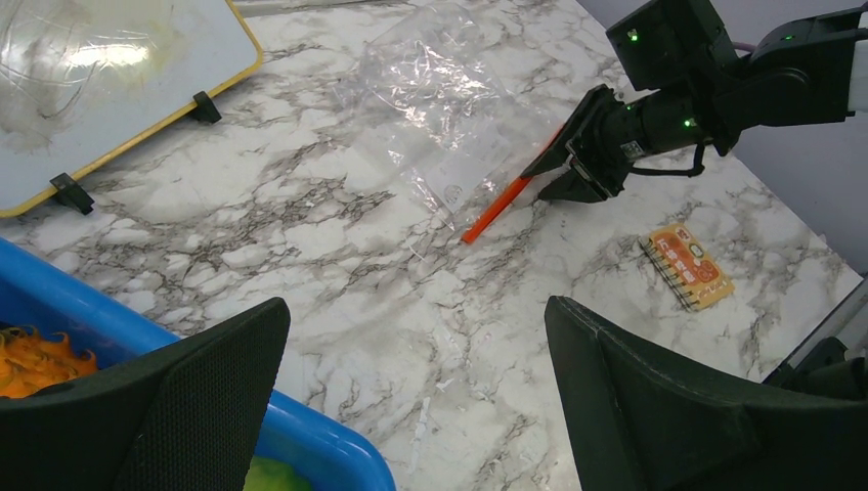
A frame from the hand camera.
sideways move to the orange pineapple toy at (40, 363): left by 20.3 centimetres
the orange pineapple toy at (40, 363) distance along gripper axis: 2.4 centimetres
